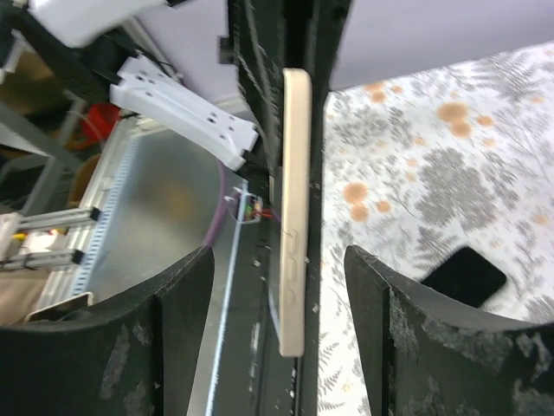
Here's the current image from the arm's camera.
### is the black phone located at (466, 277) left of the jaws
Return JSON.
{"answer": false}

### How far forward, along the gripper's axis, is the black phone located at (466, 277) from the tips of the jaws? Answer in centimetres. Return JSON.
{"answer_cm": 13.5}

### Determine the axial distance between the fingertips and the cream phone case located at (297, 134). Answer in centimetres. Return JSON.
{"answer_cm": 5.0}

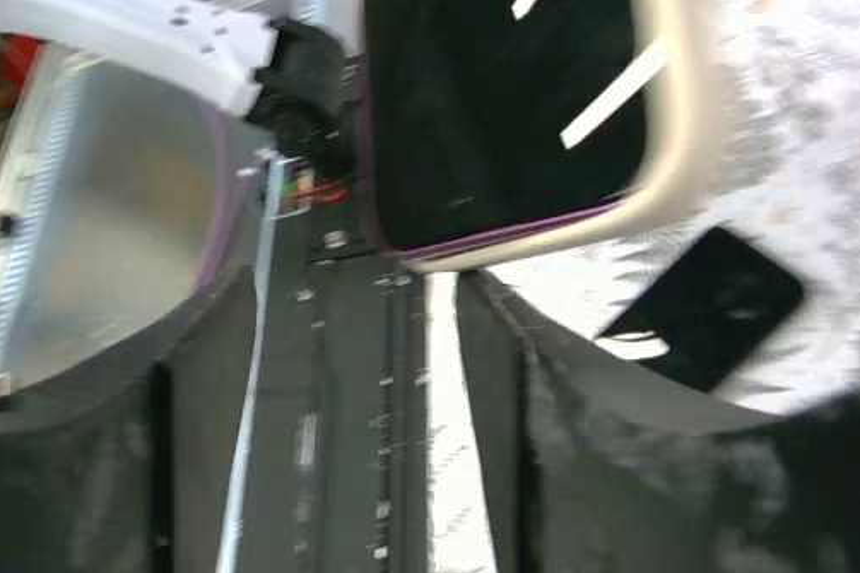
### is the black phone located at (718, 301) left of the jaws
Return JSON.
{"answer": false}

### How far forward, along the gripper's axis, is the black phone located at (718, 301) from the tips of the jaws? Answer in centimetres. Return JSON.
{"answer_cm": 13.3}

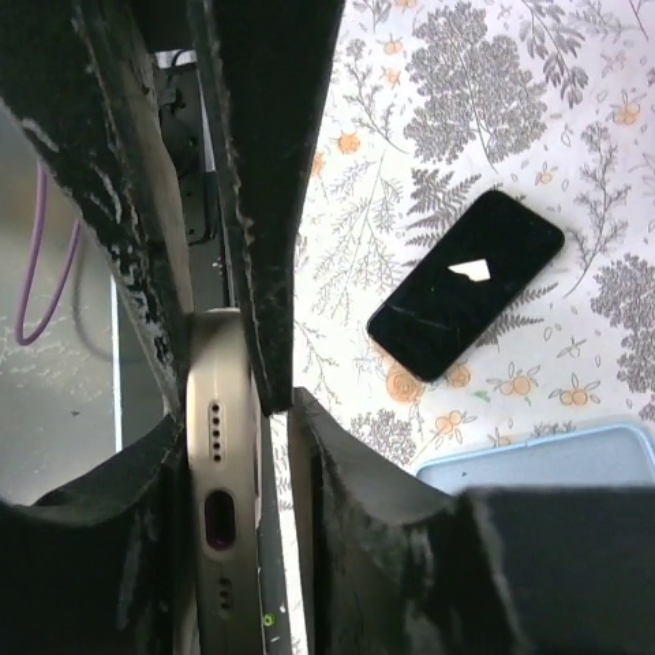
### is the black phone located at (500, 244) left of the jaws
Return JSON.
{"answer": false}

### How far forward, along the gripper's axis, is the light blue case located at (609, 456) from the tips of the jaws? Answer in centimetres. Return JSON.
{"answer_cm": 8.1}

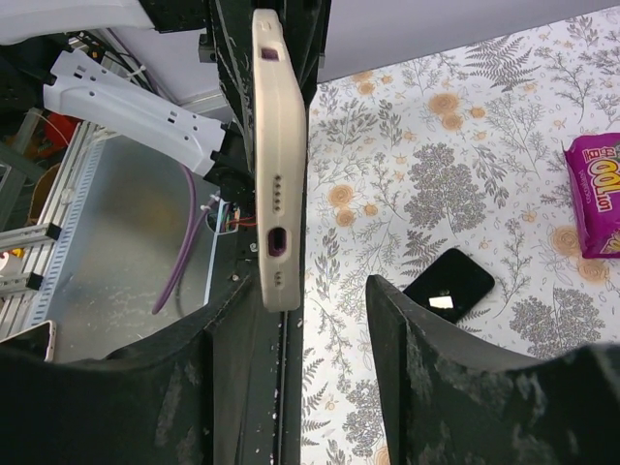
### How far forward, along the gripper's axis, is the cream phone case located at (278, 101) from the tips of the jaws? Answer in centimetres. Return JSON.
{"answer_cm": 0.7}

